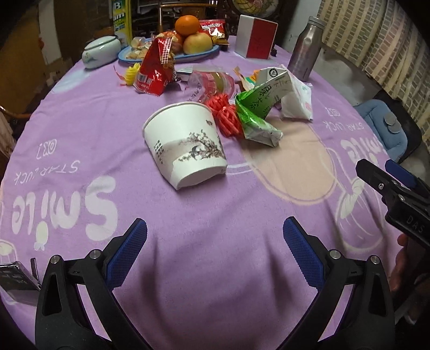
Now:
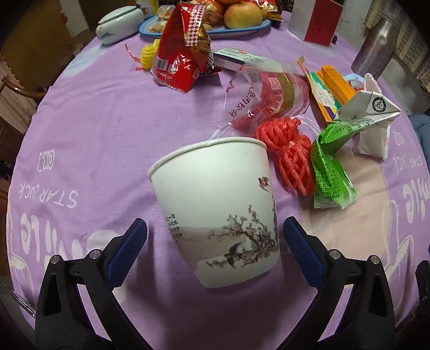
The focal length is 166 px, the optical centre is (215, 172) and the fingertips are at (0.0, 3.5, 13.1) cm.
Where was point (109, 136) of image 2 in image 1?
[104, 125]
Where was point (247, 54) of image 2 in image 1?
[198, 69]
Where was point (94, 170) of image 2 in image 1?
[93, 145]
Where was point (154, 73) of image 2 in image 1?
[136, 85]
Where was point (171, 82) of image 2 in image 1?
[148, 90]
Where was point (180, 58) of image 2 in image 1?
[155, 73]
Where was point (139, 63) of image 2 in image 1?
[123, 81]
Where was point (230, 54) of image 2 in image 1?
[187, 71]
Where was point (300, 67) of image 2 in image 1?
[236, 73]
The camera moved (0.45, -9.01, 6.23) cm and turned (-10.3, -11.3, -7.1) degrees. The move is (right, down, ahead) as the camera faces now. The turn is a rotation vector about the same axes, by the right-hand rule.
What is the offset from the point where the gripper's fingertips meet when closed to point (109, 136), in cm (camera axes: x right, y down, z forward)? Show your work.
Same point in image 1: (104, 125)
Lens distortion: too large to triangulate
Estimated depth: about 15.5 cm
Right of the camera: about -11.8 cm
Down from the camera: about -4.0 cm
Offset = (right, down, depth) - fingertips = (-11.8, -4.0, 15.5) - (0.0, 3.5, 13.1) = (-11.8, -7.5, 2.4) cm
Between the fingers? no
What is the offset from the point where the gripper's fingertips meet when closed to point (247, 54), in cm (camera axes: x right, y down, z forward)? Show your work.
Same point in image 1: (198, 69)
Lens distortion: large, but it mostly cancels out here
Corrected for the turn = (198, 69) rotated by (10.3, 11.3, 7.1) degrees = (248, 21)
Disparity in y = 21 - 54 = -33 px
Pixels from centre = 21 - 172 = -151 px
Depth = (focal length * move down - pixels from centre * move ahead) / disparity = (166 * (-9.01) - (-151) * 6.23) / (-33) = (-1495.66 - (-940.73)) / (-33) = -554.93 / (-33) = 16.8 cm
Right of the camera: about 4.1 cm
Down from the camera: about -14.9 cm
Offset = (right, down, depth) - fingertips = (4.1, -14.9, 16.8) - (0.0, 3.5, 13.1) = (4.1, -18.4, 3.7) cm
Between the fingers? no
